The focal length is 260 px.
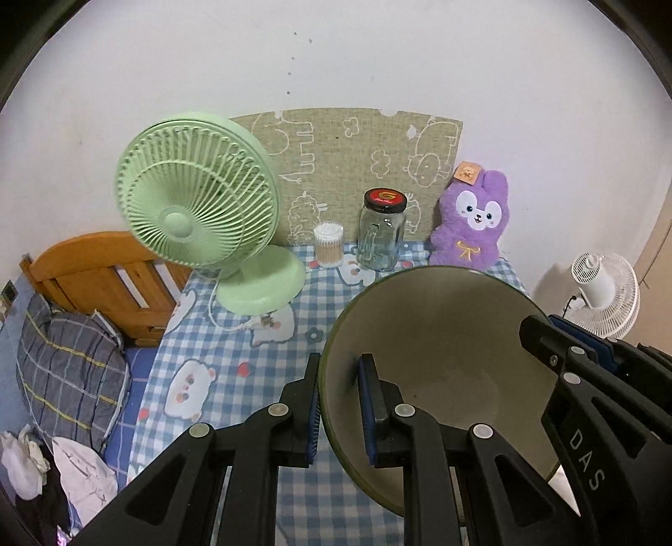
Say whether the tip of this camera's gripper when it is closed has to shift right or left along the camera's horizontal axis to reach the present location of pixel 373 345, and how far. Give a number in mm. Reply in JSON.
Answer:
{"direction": "right", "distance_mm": 19}

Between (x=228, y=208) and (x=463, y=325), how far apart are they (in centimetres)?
23.4

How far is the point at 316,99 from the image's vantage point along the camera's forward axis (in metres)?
0.33

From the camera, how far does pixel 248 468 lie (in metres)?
0.05

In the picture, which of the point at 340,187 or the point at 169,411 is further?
the point at 340,187

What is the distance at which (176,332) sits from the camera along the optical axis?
1.268 feet

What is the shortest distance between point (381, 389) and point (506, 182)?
49.2 centimetres

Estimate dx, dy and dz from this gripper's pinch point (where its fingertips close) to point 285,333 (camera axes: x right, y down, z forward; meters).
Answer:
(-0.083, 0.028, 0.263)

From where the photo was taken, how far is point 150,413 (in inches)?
11.10

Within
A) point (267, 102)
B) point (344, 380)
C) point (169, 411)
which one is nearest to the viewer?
point (344, 380)

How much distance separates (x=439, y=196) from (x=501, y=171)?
0.16 m

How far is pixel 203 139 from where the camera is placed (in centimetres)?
18.4

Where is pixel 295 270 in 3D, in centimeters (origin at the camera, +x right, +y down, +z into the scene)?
(-8.1, -4.2, 46.6)

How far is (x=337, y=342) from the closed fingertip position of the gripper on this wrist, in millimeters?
25

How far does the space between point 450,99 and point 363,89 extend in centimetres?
15.2

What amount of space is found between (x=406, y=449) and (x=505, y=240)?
653mm

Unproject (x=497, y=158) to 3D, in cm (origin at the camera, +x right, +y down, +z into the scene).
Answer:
(32.2, -27.3, 39.9)

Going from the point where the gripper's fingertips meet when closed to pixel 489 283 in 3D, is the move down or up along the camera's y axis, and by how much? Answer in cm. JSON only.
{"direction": "up", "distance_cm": 4.1}

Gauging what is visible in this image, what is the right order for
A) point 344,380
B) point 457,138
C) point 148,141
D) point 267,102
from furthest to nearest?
point 457,138 > point 267,102 > point 148,141 > point 344,380

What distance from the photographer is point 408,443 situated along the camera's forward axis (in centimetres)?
6.6

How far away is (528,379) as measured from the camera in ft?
0.38

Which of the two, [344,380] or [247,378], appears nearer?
[344,380]

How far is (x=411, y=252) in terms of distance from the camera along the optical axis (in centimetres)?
52.6

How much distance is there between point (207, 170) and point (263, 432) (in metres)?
0.23

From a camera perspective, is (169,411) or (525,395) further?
(169,411)

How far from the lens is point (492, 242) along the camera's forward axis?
16.26 inches

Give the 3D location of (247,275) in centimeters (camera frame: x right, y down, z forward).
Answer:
(-16.4, -3.2, 43.9)
